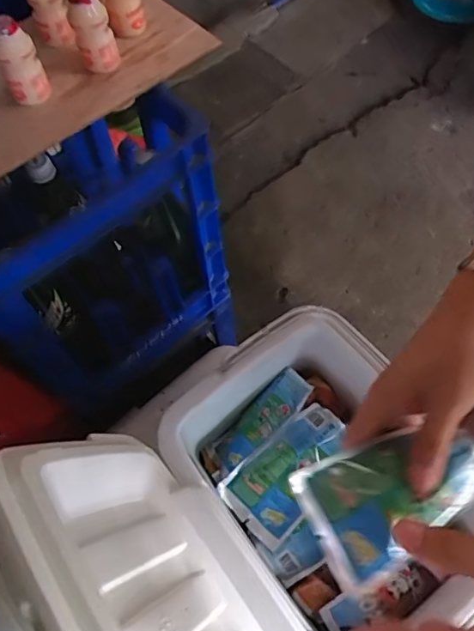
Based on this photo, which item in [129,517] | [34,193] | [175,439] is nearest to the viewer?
[129,517]

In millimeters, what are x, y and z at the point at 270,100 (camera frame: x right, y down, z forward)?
(103, -648, 1552)

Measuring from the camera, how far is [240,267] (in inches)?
51.15

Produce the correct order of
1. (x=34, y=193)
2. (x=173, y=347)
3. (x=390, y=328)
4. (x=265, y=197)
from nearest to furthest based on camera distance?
(x=34, y=193) → (x=173, y=347) → (x=390, y=328) → (x=265, y=197)

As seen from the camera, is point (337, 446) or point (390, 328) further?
point (390, 328)

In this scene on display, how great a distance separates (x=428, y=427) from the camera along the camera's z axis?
1.182 feet

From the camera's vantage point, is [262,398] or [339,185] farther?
[339,185]

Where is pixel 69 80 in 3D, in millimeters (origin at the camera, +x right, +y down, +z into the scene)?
(-181, -256, 569)

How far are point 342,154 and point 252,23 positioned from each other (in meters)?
0.578

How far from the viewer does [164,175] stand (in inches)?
21.36

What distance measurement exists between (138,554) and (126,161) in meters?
0.558

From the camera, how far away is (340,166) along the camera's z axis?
1467 millimetres

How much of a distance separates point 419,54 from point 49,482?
1720 mm

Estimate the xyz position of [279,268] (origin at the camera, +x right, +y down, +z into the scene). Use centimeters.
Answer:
(10.8, -12.0, 131.8)

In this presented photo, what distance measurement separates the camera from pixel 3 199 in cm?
62.2

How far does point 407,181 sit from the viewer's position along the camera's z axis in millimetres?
1429

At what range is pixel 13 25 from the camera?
0.503 meters

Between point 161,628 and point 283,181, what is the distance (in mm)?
1250

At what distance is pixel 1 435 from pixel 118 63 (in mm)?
497

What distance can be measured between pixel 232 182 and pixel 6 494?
1182mm

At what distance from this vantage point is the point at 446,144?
147.1 centimetres

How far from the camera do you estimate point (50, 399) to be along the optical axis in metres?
0.710

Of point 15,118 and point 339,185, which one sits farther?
point 339,185
